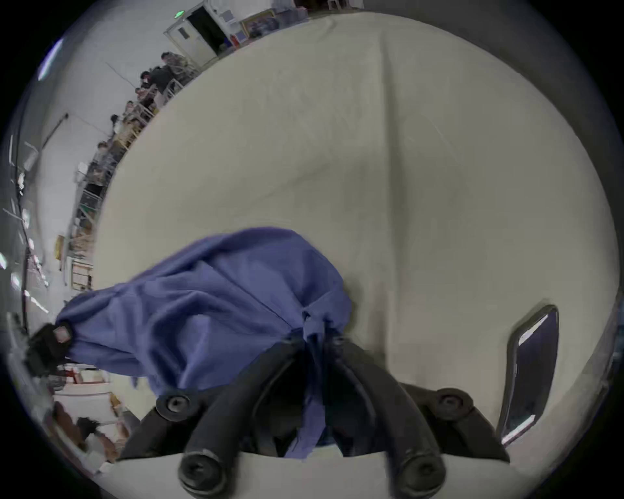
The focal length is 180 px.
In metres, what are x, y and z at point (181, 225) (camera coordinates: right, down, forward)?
(-0.182, -0.034, 0.214)

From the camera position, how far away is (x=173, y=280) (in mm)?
198

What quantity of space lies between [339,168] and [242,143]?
14.4cm

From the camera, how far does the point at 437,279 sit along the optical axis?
0.114 meters

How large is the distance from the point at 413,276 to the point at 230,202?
0.190m

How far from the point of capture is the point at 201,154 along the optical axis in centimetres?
23.7

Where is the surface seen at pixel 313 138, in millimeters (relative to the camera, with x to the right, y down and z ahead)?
(1, -113, 167)

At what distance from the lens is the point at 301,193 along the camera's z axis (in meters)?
0.160

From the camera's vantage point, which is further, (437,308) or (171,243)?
(171,243)

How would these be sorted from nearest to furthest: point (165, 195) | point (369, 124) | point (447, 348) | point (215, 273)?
point (447, 348), point (369, 124), point (215, 273), point (165, 195)

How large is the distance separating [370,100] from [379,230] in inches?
6.17

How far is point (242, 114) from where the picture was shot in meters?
0.227

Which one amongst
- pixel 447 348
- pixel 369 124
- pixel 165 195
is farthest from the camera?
pixel 165 195

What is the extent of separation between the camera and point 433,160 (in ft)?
0.415

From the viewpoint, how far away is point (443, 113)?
12.9 cm

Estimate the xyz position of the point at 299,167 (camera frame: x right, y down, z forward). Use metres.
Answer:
(-0.012, -0.079, 0.165)

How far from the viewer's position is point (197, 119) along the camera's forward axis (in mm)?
298

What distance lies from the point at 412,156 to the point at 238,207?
0.578 ft

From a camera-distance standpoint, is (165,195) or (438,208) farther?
(165,195)

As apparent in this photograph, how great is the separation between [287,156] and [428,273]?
0.168 m

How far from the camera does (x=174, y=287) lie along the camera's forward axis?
0.644 feet

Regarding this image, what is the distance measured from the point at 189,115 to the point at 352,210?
0.517 metres
